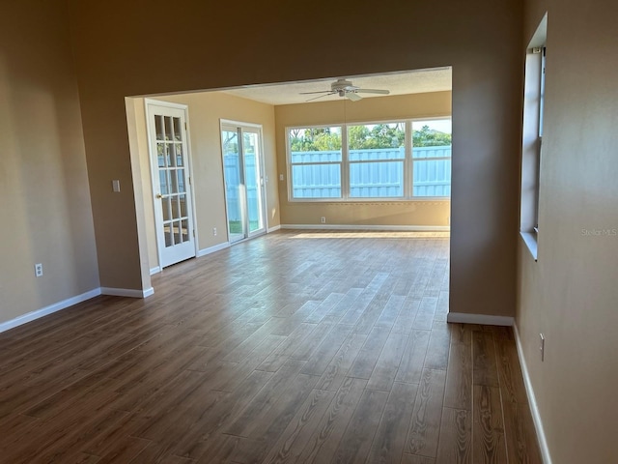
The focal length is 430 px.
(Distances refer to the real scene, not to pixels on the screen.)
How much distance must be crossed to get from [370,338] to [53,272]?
3.22 metres

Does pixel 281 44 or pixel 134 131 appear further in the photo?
pixel 134 131

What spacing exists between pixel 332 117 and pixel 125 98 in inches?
198

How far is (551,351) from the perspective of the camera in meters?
1.89

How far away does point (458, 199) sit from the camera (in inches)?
139

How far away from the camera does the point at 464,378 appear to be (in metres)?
2.70

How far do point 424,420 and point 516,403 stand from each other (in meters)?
0.55

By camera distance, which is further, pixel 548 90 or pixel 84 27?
pixel 84 27

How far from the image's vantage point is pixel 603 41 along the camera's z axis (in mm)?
1255

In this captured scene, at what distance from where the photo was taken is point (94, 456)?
2.11 m

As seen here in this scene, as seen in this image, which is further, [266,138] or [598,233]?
[266,138]

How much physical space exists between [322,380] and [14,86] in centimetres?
373

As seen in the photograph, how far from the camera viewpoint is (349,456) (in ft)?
6.69

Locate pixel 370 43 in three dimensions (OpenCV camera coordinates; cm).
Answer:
(50, -155, 356)

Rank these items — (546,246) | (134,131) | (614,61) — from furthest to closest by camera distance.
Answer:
(134,131), (546,246), (614,61)

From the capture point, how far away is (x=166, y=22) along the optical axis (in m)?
4.16

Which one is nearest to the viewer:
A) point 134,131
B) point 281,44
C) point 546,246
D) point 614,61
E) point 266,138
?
point 614,61

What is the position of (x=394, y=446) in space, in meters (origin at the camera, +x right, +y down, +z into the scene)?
(0.41, 1.04, 2.10)

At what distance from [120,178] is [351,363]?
317 centimetres

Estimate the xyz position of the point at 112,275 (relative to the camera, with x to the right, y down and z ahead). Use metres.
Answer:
(-2.19, 0.48, 4.82)

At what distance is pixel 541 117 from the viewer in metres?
2.97

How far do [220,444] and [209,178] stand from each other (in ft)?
17.3

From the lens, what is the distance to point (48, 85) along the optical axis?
426cm
